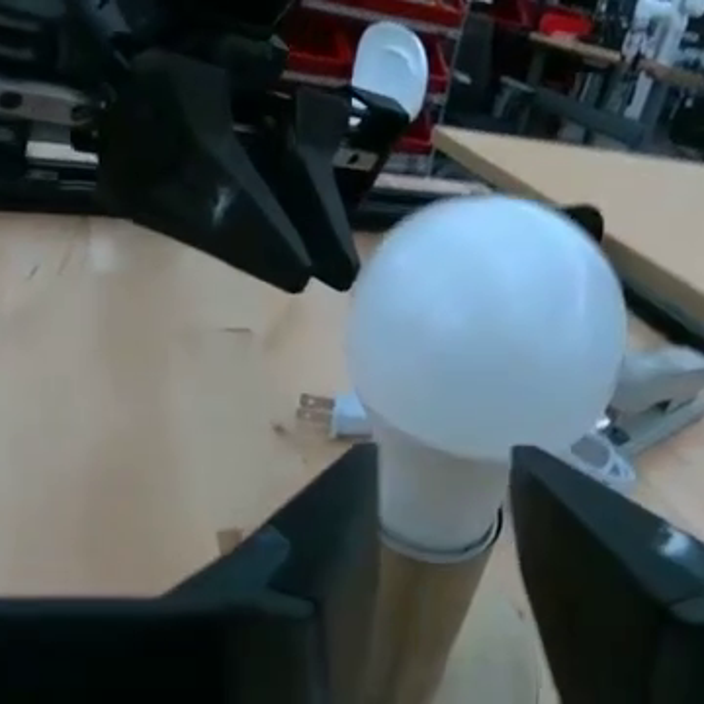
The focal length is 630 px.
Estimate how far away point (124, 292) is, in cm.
37.6
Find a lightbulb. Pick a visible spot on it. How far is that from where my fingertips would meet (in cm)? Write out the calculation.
Where the fingertips would meet: at (444, 459), depth ≈ 10.9 cm
Lightbulb: at (485, 343), depth ≈ 11.5 cm
Ahead = object depth − fingertip depth = 11.5 − 10.9 = 0.6 cm
Right of the fingertips ≈ 0.8 cm
Down from the fingertips ≈ -2.0 cm
Straight-line distance = √(ahead² + right² + down²) = √(0.6² + 0.8² + (-2.0)²) = 2.2 cm
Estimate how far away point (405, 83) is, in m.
2.16
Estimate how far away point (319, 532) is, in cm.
7.0
